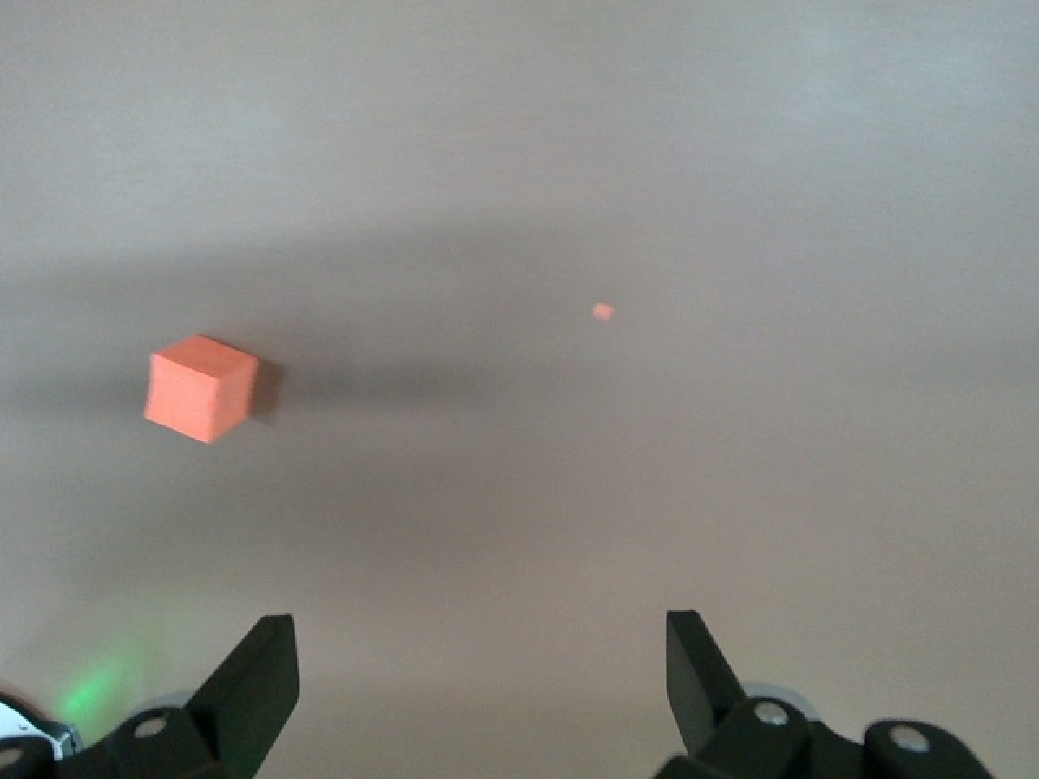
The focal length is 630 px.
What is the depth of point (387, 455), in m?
0.57
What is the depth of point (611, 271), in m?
0.48
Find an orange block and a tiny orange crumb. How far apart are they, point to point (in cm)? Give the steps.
Orange block: pixel (203, 388), depth ≈ 50.7 cm
Tiny orange crumb: pixel (601, 310), depth ≈ 48.8 cm
Difference in the image plane ≈ 32.5 cm
Depth difference = 50.7 - 48.8 = 1.9 cm
Total distance = √(difference in the image plane² + depth difference²) = √(32.5² + 1.9²) = 32.6 cm
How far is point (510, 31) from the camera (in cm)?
43.0
